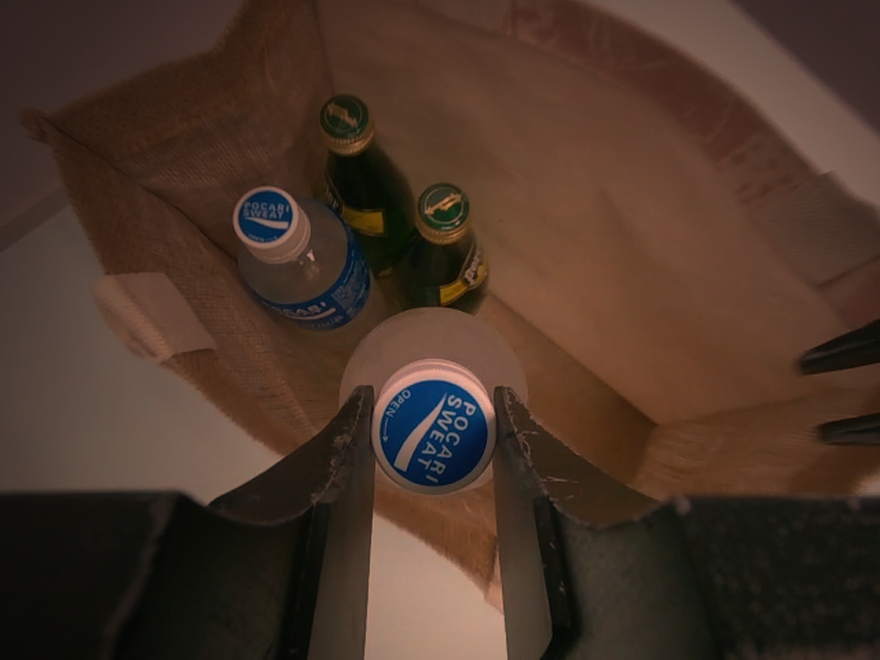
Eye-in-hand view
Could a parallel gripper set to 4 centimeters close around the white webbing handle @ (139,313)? Yes
